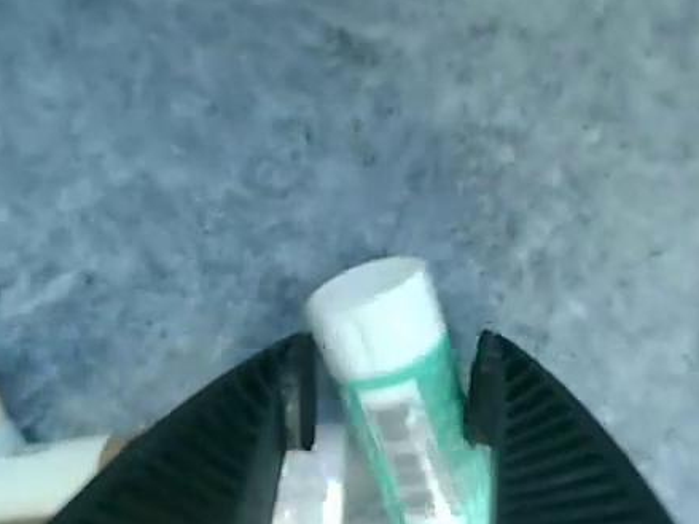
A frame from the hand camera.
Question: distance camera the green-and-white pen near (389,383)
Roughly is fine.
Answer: 11 cm

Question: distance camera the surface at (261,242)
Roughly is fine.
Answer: 12 cm

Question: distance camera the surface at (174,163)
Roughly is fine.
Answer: 12 cm

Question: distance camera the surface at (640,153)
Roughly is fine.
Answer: 12 cm

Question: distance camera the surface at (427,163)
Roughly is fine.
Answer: 12 cm

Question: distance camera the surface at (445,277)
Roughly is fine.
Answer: 13 cm

